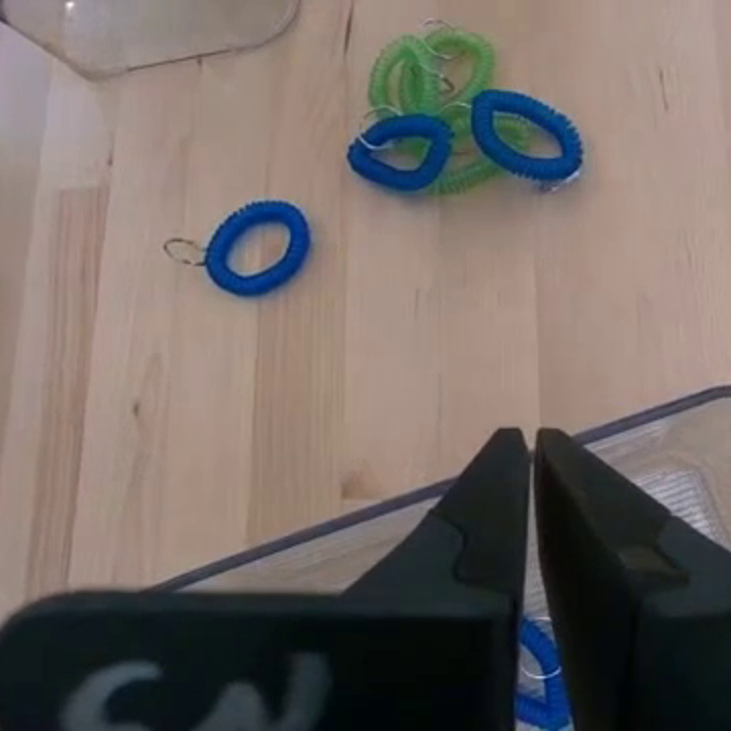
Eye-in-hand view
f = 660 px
side shift to align with the blue keychain near (269, 212): Left 11.2 centimeters.
end effector approach offset of the blue keychain near (269, 212): 24.9 centimeters.
wrist-cam vertical offset from the gripper's centerline to the blue keychain near (269, 212): Up 1.1 centimeters.
